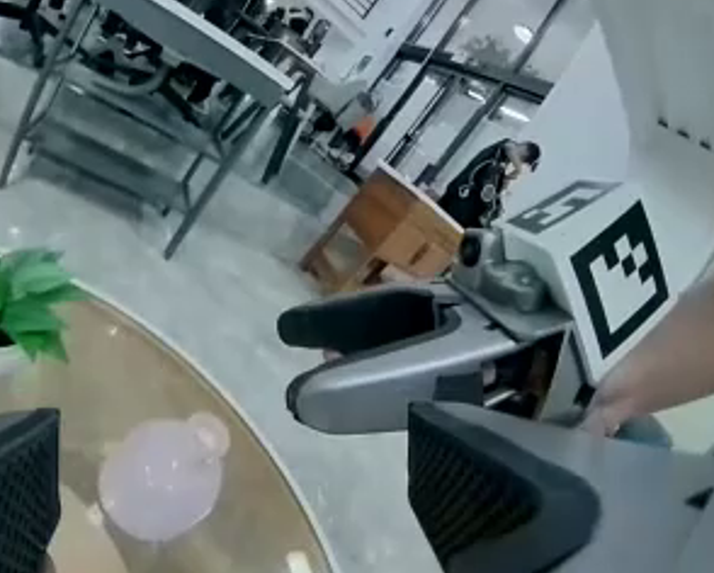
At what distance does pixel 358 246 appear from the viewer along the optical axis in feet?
6.496

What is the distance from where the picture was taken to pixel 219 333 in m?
1.159

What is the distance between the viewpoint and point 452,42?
573.3cm

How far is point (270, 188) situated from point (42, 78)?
1279 millimetres

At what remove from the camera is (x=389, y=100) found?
6.304 m

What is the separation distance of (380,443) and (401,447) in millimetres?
138

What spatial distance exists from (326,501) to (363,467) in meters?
0.245

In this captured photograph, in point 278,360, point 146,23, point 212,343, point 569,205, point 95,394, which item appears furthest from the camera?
point 278,360

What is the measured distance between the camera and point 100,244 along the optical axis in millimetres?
999

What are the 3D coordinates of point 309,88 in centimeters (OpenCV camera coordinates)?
(-19.7, -99.2, 169.1)

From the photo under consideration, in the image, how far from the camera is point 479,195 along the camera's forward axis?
314.3 cm

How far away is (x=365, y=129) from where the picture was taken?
631.5 centimetres

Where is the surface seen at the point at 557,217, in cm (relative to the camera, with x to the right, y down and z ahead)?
(10.1, -3.2, 18.3)

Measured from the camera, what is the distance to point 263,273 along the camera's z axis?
174.3cm

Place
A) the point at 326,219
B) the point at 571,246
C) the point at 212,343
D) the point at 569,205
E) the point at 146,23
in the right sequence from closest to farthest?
the point at 571,246, the point at 569,205, the point at 146,23, the point at 212,343, the point at 326,219

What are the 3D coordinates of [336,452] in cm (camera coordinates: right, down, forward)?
(-4.7, 53.1, 116.4)

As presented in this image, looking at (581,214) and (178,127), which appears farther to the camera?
(178,127)

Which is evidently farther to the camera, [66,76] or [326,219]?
[326,219]

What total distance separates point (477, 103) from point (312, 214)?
440.0cm

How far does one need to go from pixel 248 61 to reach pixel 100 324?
3.094 ft

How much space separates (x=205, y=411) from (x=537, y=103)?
5.611 metres

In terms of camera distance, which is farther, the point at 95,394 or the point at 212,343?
the point at 212,343

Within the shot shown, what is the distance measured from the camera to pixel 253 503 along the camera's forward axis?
320 mm
